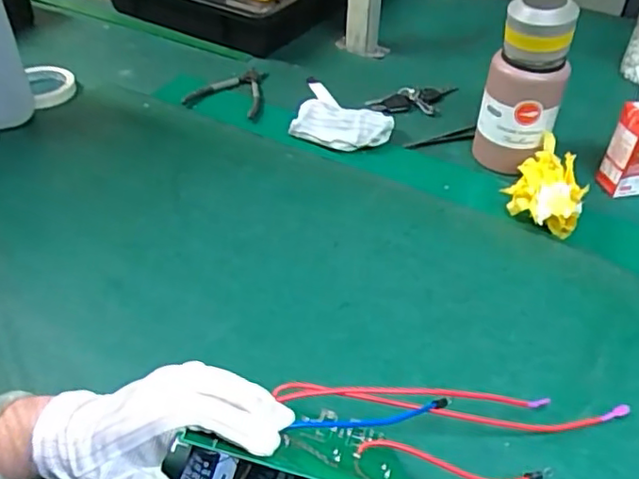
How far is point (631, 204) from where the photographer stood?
2.330 ft

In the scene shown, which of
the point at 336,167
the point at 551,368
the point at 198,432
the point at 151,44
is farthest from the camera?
the point at 151,44

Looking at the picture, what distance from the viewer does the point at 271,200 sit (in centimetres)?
69.1

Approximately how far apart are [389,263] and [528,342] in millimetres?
156

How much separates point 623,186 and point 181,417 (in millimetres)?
591

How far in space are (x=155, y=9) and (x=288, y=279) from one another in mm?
590

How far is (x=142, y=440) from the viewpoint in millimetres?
360

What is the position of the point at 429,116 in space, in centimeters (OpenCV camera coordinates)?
(15.1, -16.9, 82.9)

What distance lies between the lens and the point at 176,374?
1.304 feet

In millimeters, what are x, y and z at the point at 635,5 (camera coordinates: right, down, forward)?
(594, -440, 1131)

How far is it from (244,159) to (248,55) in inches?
11.14

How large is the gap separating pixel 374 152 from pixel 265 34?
0.284 metres

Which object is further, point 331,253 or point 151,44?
point 151,44

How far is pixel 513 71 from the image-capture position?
2.191 ft

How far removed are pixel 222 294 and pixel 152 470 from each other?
0.759 ft

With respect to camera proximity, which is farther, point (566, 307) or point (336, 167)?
point (336, 167)

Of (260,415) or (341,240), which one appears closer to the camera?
(260,415)

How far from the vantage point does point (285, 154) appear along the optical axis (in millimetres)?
756

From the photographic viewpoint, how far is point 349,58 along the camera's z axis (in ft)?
3.166

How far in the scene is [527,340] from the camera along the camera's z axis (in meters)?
0.553

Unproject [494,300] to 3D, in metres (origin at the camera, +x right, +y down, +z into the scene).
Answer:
(0.171, 0.060, 0.590)

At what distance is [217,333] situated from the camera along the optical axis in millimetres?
550

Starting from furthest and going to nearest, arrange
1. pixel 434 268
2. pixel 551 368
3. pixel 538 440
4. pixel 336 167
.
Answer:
pixel 336 167
pixel 434 268
pixel 551 368
pixel 538 440
